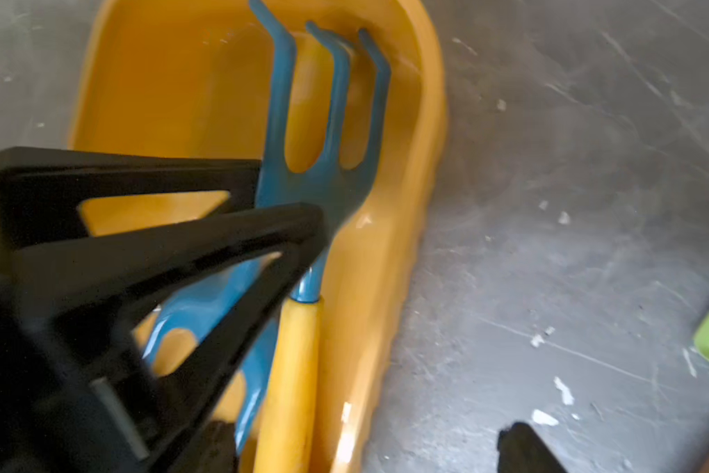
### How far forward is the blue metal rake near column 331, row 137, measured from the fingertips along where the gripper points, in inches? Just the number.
4.6

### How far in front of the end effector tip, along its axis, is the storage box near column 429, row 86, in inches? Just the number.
3.5

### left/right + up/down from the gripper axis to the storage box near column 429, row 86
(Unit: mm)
right 22 and up 45

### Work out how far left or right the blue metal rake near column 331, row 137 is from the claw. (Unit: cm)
left 1.2

